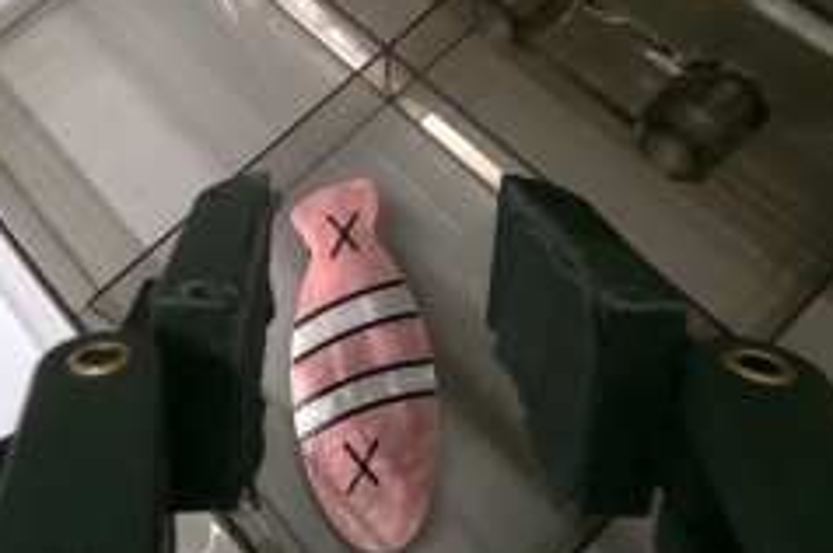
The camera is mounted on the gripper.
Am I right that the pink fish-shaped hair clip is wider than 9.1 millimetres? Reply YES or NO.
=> YES
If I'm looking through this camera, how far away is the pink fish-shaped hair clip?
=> 106 millimetres
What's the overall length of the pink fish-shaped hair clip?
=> 51 millimetres
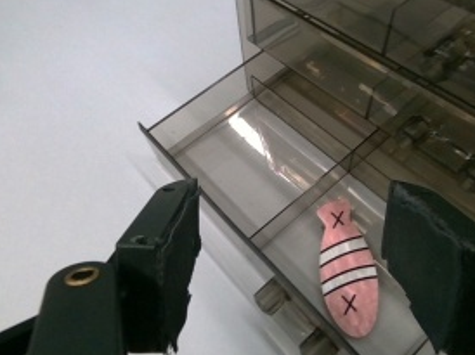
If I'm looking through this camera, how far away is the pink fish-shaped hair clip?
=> 153 millimetres
